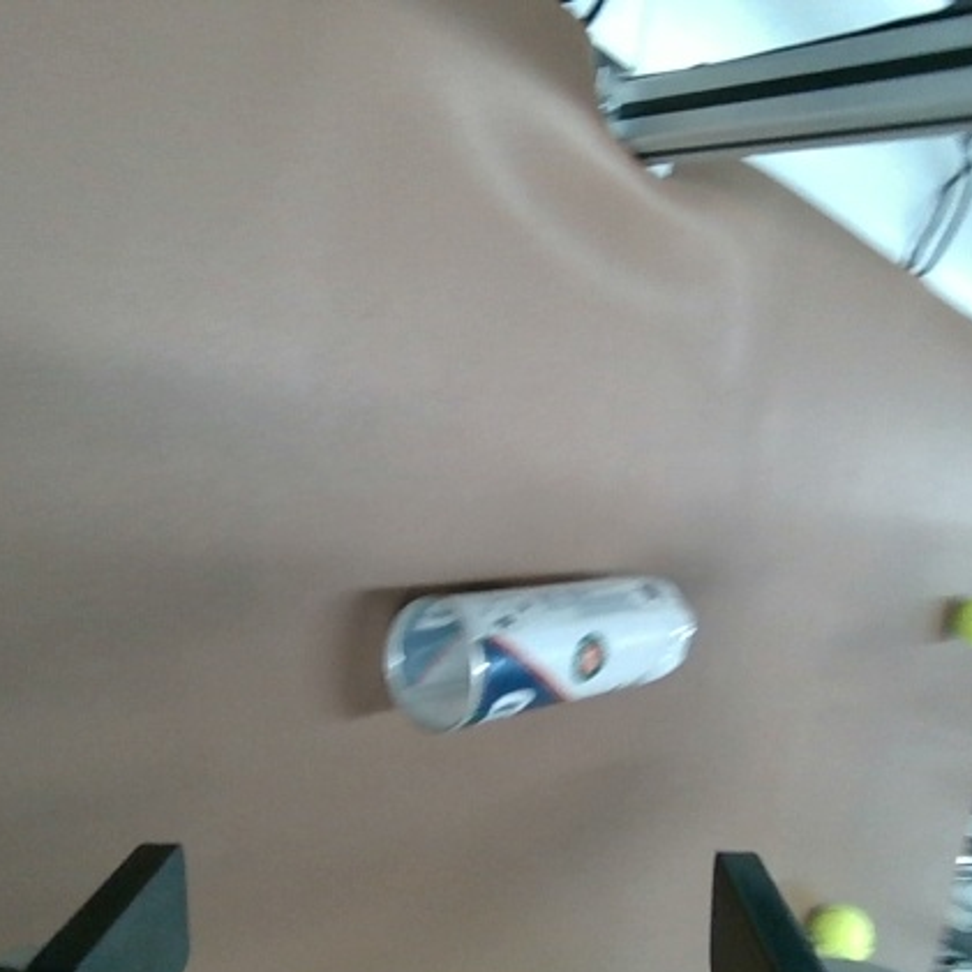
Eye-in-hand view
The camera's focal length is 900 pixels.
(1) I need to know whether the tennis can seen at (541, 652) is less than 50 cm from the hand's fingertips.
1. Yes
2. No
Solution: 1.
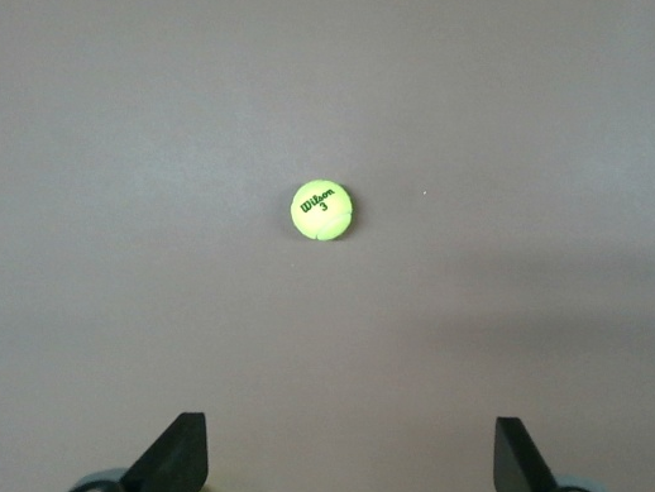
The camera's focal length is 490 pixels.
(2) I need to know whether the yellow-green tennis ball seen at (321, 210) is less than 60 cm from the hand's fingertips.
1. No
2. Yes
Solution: 2.
